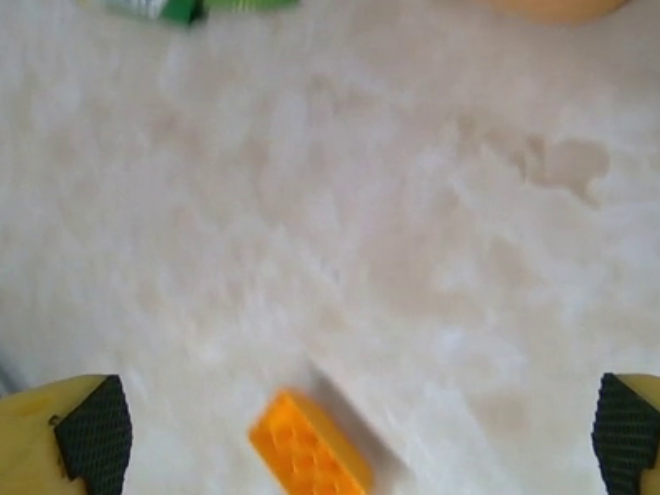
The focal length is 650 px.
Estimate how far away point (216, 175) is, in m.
0.39
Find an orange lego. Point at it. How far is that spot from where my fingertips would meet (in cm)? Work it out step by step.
Where the fingertips would meet: pixel (364, 407), depth ≈ 9.3 cm
Orange lego: pixel (311, 456), depth ≈ 29.9 cm
Ahead = object depth - fingertip depth = 29.9 - 9.3 = 20.6 cm
Right of the fingertips ≈ -2.3 cm
Down from the fingertips ≈ 10.1 cm
Straight-line distance = √(ahead² + right² + down²) = √(20.6² + (-2.3)² + 10.1²) = 23.1 cm
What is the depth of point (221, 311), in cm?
36.7
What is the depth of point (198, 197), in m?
0.40
